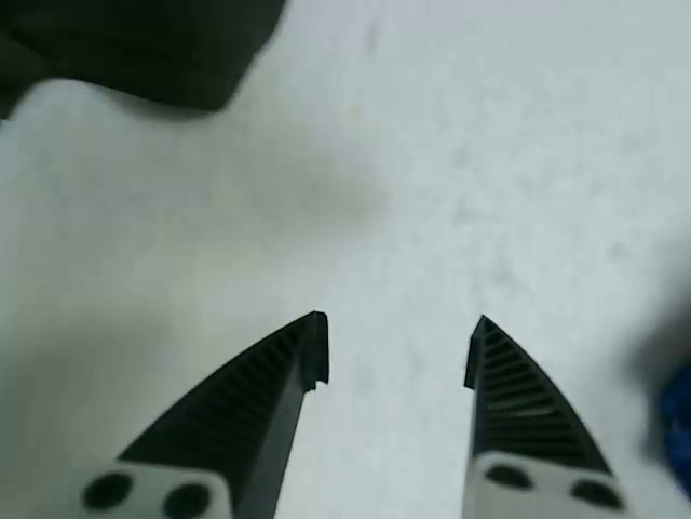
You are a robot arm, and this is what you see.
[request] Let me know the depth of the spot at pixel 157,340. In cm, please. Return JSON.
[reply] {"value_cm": 17.1}
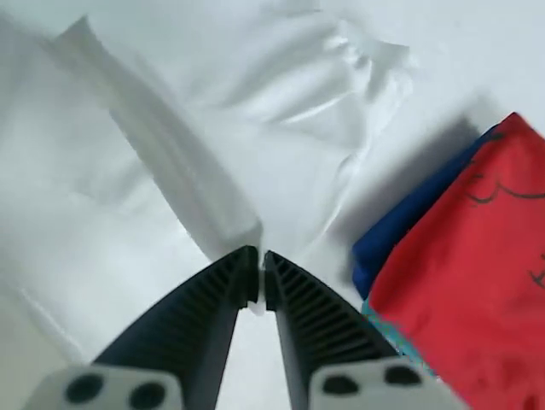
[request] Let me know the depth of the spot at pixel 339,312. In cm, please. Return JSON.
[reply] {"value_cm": 10.1}
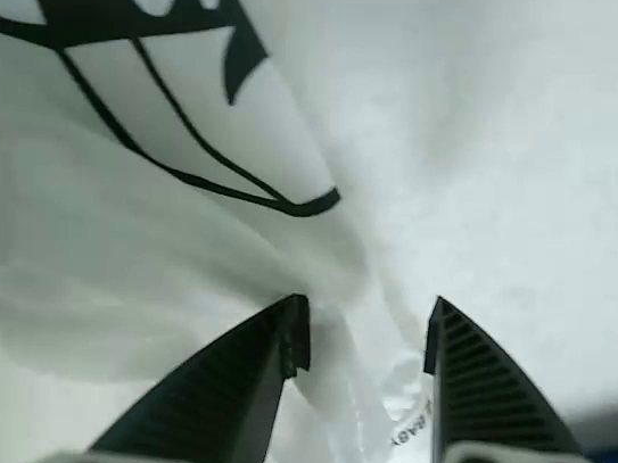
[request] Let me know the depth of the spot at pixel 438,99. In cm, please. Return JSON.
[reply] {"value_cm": 13.6}
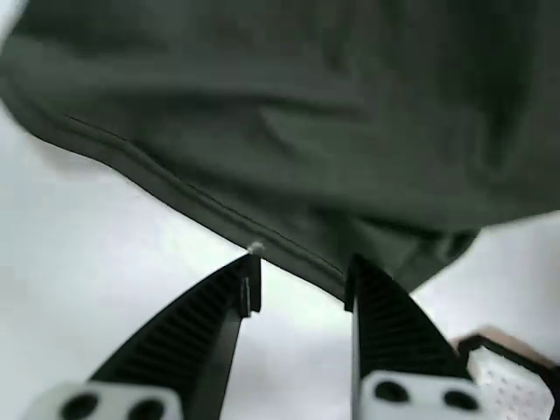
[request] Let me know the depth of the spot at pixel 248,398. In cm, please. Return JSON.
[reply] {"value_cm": 27.1}
